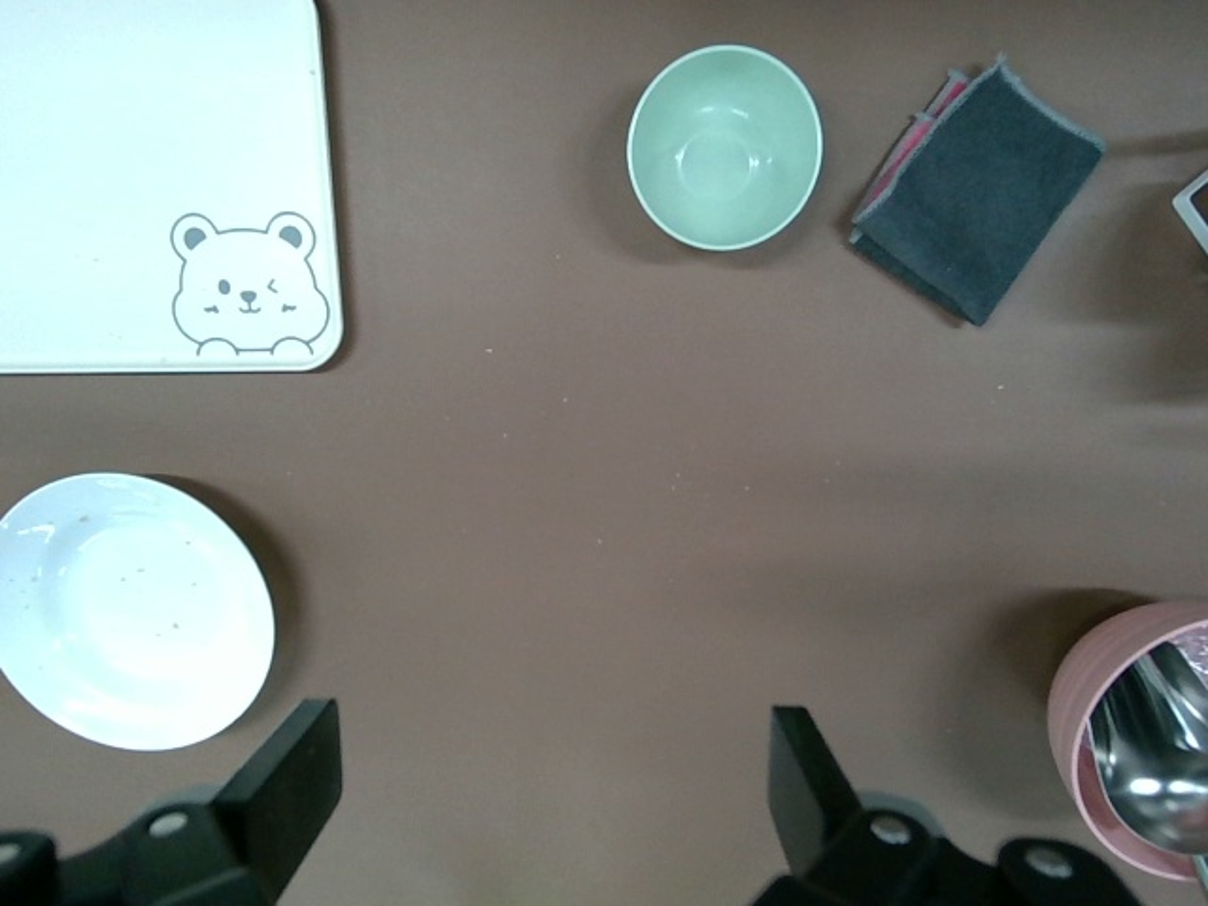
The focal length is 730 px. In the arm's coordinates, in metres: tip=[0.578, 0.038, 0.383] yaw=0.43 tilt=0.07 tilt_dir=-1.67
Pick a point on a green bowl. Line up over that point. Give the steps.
Green bowl: at (727, 127)
Going straight down, the gripper lands at: (608, 444)
Gap right in the picture ≈ 0.082 m
Gap up in the picture ≈ 0.217 m
Picture right, in the arm's axes = (cos(yaw), sin(yaw)) = (cos(0.43), sin(0.43)) = (0.909, 0.417)
Picture up, in the arm's axes = (-sin(yaw), cos(yaw)) = (-0.417, 0.909)
Move = gap right · picture right + gap up · picture up = 0.082 · (0.909, 0.417) + 0.217 · (-0.417, 0.909) = (-0.016, 0.231) m
Target = tip + move = (0.578, 0.038) + (-0.016, 0.231) = (0.562, 0.269) m
Distance to move = √((-0.016)² + 0.231²) = 0.232 m
Lined up to begin with (within 0.02 m)? 0.232 ≥ 0.02, so no
